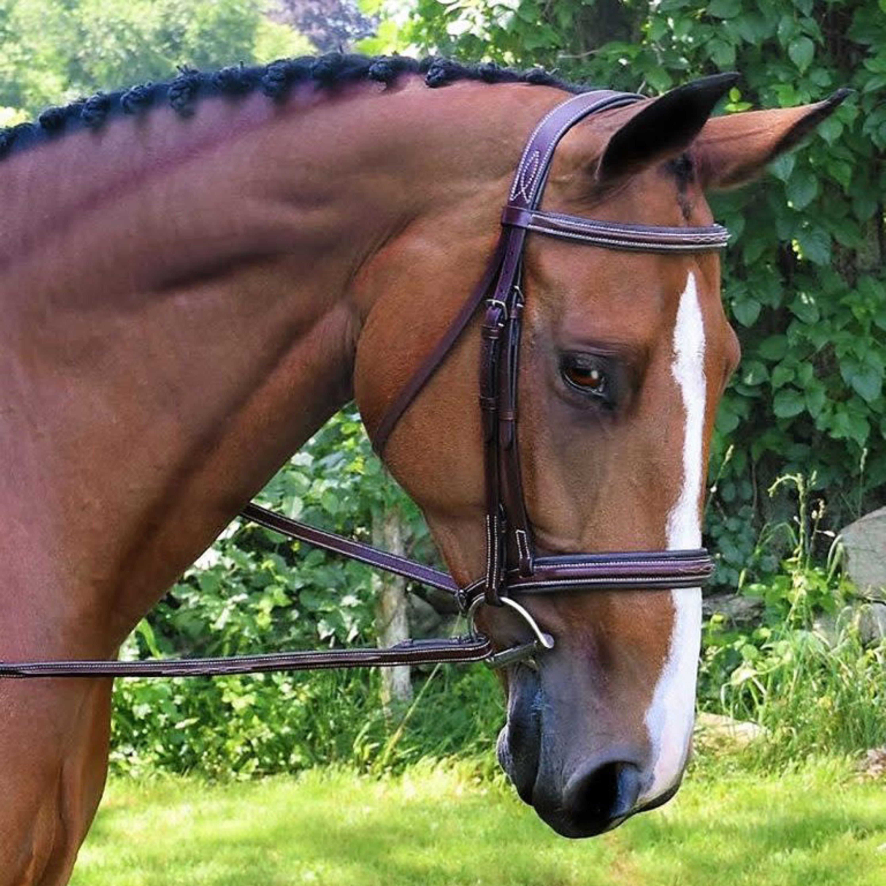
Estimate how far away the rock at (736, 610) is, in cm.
612.9
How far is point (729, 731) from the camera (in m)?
5.469
